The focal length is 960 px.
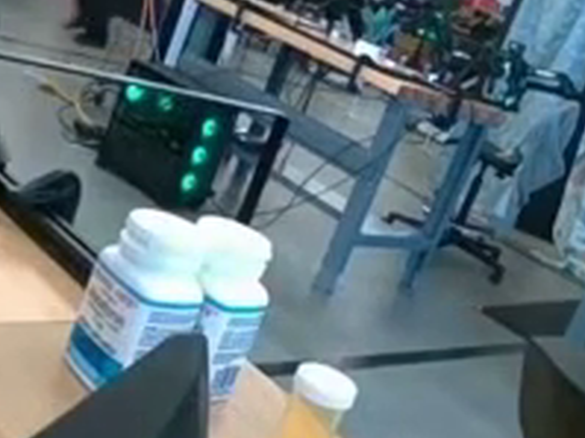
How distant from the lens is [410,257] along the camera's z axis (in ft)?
14.144

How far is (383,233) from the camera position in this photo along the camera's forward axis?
12.763 feet

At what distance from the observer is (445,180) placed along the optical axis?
3982mm

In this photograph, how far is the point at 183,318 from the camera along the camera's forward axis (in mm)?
448

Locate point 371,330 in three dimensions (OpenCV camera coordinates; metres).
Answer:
(0.277, 0.394, 3.353)

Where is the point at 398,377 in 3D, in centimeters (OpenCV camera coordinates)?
(33.9, 51.2, 306.6)

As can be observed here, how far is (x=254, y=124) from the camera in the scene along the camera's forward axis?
4.006 m

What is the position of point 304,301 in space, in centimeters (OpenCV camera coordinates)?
(3.9, 29.3, 338.2)

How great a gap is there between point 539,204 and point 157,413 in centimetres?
446.7

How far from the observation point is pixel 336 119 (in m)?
3.956

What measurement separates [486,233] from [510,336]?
0.742m

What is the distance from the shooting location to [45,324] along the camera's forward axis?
487 millimetres

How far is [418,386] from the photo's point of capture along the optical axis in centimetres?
303.8

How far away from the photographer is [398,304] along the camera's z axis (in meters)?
3.708
